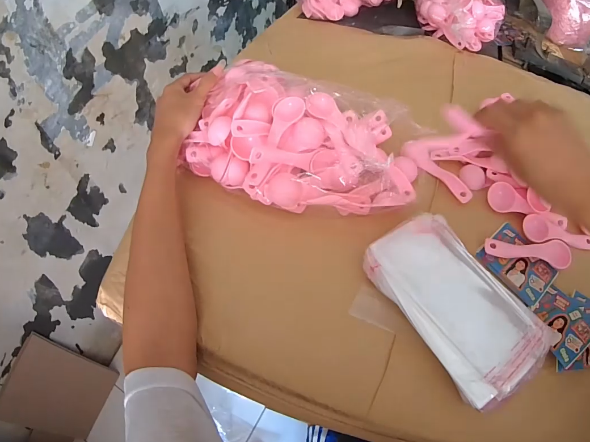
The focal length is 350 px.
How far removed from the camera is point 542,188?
0.228 metres

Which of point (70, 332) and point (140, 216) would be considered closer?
point (140, 216)

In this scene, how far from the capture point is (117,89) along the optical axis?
80.2cm

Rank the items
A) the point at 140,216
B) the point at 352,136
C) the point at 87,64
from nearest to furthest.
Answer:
the point at 140,216 → the point at 352,136 → the point at 87,64

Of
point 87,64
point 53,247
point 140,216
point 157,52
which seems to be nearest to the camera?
point 140,216

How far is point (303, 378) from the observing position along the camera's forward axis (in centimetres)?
30.4

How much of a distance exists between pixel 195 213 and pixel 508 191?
1.235ft

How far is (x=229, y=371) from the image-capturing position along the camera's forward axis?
323 millimetres

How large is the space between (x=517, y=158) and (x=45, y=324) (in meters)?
1.132

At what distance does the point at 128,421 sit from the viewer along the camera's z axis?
0.746 ft

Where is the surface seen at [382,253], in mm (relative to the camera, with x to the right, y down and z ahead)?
(84, 32, 328)

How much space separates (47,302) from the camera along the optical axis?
79.5 centimetres

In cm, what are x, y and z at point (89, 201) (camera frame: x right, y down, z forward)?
(-58.0, -4.0, 85.9)

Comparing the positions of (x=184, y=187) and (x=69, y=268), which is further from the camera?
(x=69, y=268)

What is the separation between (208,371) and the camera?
1.078 feet

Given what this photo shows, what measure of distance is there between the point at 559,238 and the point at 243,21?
1.237 metres

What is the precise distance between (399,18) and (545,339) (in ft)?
1.947

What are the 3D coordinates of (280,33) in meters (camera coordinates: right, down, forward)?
(-0.030, -0.336, 0.564)

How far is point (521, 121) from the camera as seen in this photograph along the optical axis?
0.238 meters

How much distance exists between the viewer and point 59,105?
0.658m

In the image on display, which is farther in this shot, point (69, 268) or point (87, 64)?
point (69, 268)

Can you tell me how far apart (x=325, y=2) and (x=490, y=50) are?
328mm

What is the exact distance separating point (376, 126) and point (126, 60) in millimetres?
741
